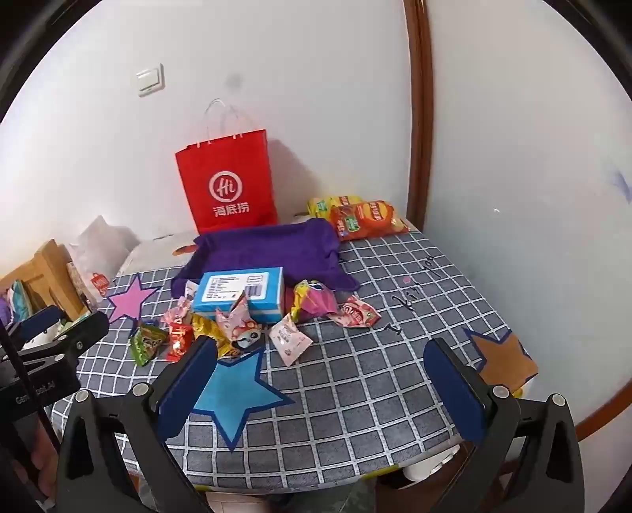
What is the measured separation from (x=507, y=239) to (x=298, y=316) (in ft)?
1.62

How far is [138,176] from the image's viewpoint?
0.56 m

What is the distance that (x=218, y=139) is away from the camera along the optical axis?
55.4 centimetres

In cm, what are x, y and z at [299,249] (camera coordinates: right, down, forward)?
(-5.2, -4.4, 57.5)

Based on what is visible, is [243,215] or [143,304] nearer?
[143,304]

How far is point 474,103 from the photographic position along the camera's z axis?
40.7cm

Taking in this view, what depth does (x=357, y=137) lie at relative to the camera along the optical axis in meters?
0.66

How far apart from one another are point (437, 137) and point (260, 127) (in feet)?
1.74

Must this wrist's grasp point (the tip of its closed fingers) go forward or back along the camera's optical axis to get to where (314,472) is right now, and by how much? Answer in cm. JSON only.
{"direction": "forward", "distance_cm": 8.0}

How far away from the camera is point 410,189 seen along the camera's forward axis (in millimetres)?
783

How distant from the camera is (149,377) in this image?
0.30m

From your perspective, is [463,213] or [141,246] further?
[141,246]

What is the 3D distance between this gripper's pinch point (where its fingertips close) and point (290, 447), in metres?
0.22

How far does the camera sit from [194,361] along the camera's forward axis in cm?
7.8

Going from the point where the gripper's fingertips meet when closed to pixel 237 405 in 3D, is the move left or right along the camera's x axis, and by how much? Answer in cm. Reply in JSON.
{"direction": "left", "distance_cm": 11.6}

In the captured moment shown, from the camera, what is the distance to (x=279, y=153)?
64.4cm

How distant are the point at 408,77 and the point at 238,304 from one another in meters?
0.79

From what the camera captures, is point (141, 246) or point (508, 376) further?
point (141, 246)

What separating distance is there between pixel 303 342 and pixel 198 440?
214 millimetres

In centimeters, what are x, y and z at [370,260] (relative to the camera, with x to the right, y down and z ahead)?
(11.0, -1.8, 53.5)

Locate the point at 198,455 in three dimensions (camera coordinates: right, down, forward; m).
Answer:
(-0.158, 0.241, 0.212)

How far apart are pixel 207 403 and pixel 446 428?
0.33m

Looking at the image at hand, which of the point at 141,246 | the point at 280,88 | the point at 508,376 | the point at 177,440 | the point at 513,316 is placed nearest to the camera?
the point at 177,440

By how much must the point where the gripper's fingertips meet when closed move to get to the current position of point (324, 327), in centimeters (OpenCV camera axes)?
(0.5, 6.1, 26.3)

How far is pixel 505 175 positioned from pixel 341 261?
1.440ft

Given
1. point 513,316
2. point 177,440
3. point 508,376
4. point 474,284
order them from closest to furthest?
point 177,440, point 508,376, point 513,316, point 474,284

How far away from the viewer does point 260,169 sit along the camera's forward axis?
1.779 feet
